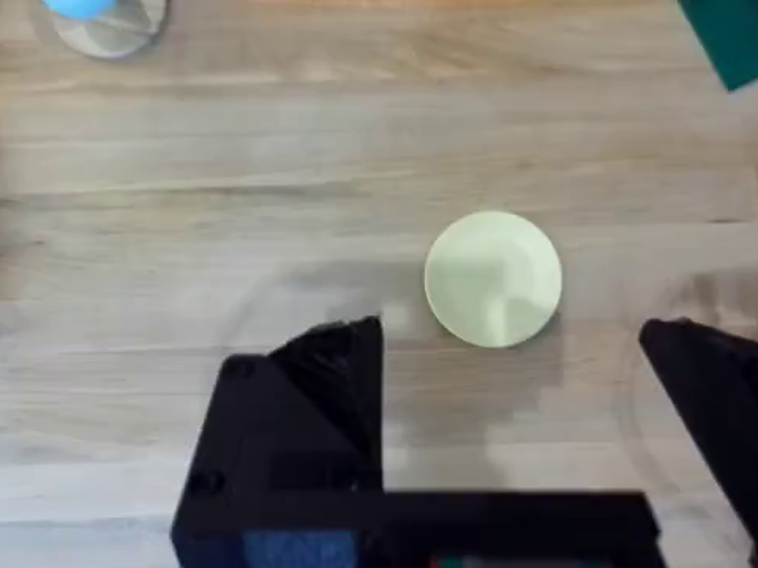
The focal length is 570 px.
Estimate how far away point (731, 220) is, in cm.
49.4
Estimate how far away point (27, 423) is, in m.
0.483
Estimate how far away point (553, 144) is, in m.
0.499
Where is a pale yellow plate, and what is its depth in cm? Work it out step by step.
Location: (493, 267)
Opposite edges: (425, 279), (561, 279)
Apparent span = 561 − 425 = 136 px
True span ≈ 11.4 cm
Distance = focal length × true span ÷ apparent span = 570 × 11.4 ÷ 136 = 47.8 cm
